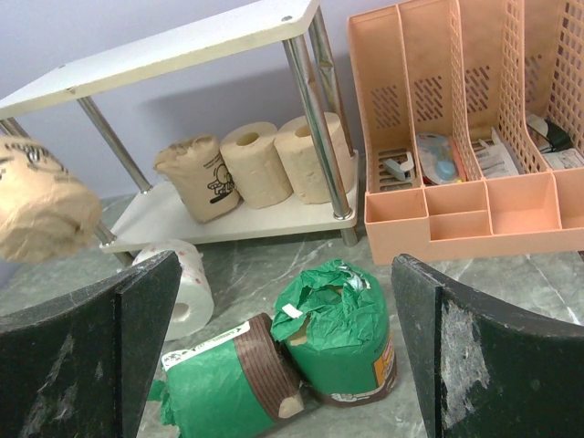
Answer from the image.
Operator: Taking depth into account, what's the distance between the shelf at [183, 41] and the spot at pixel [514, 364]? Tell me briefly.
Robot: 50.5 cm
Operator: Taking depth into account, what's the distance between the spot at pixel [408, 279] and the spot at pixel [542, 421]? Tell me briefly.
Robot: 6.7 cm
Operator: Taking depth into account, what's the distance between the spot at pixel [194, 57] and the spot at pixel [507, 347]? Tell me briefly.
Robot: 42.3 cm
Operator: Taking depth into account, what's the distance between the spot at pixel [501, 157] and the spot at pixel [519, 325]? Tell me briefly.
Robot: 62.6 cm
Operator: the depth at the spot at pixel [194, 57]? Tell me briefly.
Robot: 40.4 cm from the camera.
